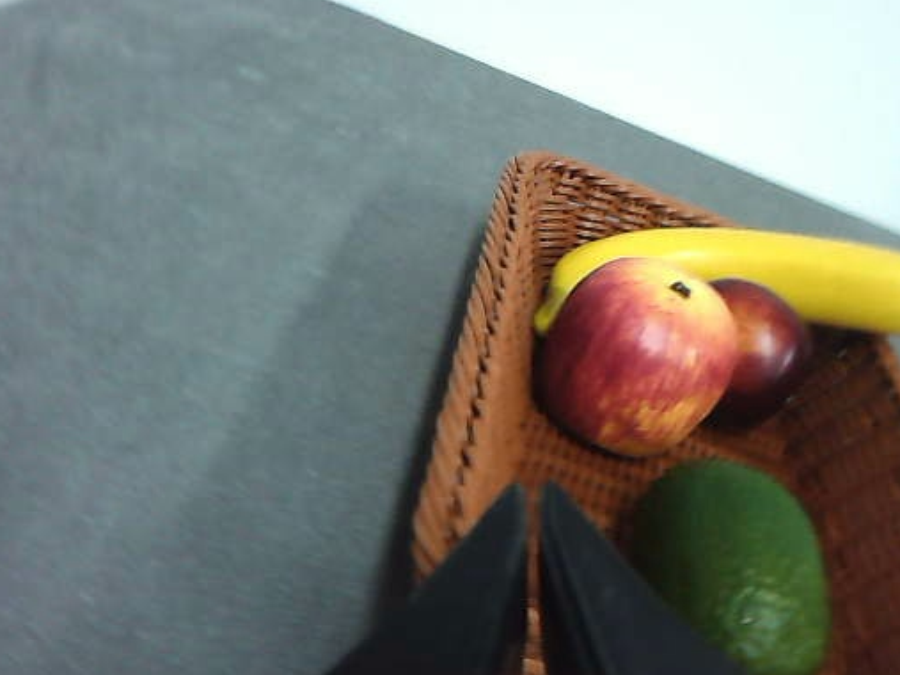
Prompt: If a box is put right beside the banana seen at [787, 279] on its left-hand side in the picture, is it horizontally closer to the red apple seen at [639, 352] than the banana seen at [787, 279] is?
Response: yes

Prompt: If I add a logo on one half, which half keeps it off the banana seen at [787, 279], left or right?
Response: left

Prompt: If they were exactly equal in size, which would fill less of the frame: the dark red plum-like fruit seen at [767, 349] or the dark green avocado seen at [734, 572]?
Response: the dark red plum-like fruit

Prompt: Is a small leftward camera yaw a good way to centre the dark green avocado seen at [734, 572]?
Response: no

Prompt: If the camera were focused on the banana seen at [787, 279], would switching to the dark green avocado seen at [734, 572] mean focusing farther away?
Response: no

Prompt: After turning this image 90 degrees to the right, is the red apple seen at [639, 352] in the bottom or top half?
Response: bottom

